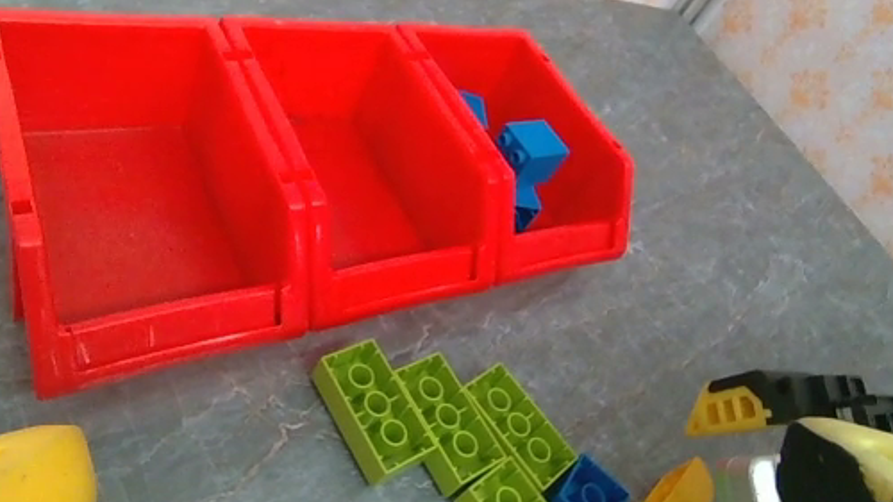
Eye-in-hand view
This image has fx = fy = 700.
Which object, the blue brick at (531, 204) or the blue lego at (592, 499), has more distance to the camera? The blue brick
Camera distance of the red tray at (154, 206)? 15.3 inches
In the actual world, the blue lego at (592, 499) is how far from the blue brick at (531, 204)? 7.4 inches
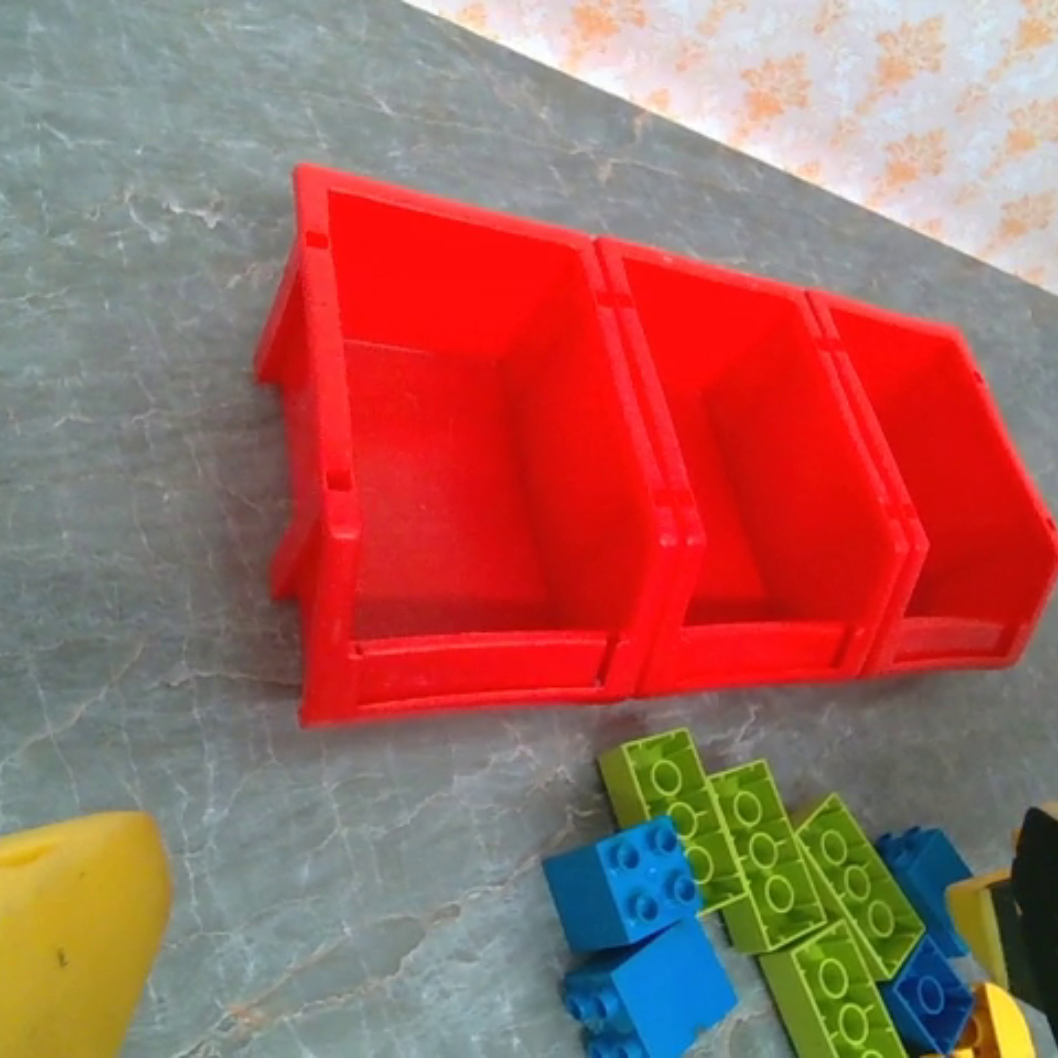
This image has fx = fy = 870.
Which object, the small blue brick at (620, 887) or the blue lego at (924, 860), has more distance to the camera? The blue lego
In the actual world, the blue lego at (924, 860) is how far from the small blue brick at (620, 887)? 6.2 inches
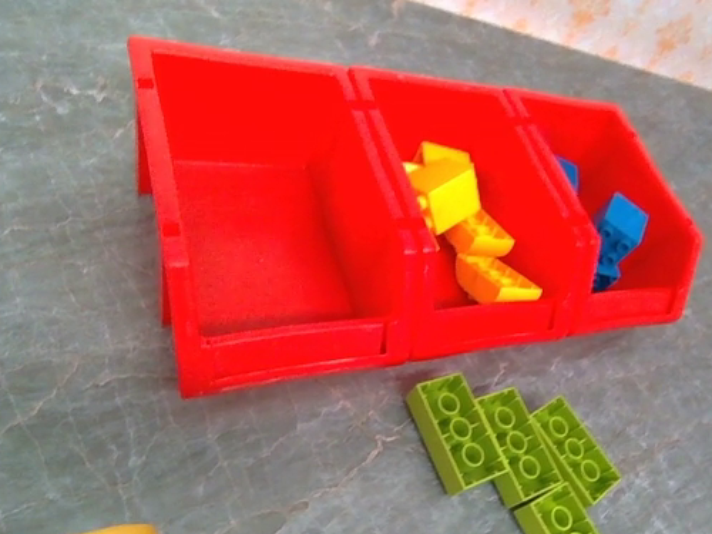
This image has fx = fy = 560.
In the actual world, the red tray at (302, 267) is how far from the small green lego at (584, 466)? 8.5 inches
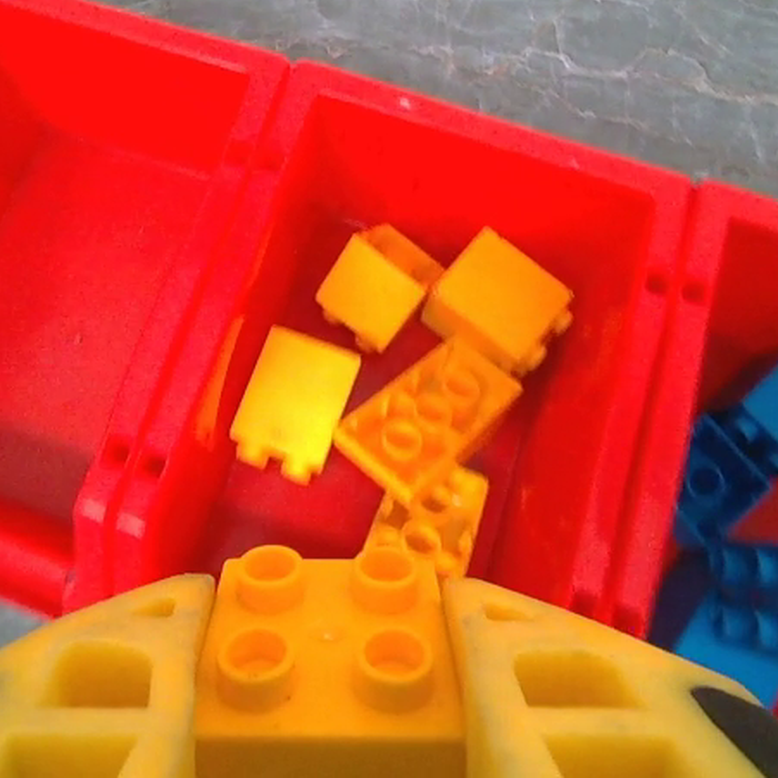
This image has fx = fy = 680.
In the actual world, the orange lego at (494, 299) is how far from the orange-yellow brick at (325, 673)? 6.8 inches
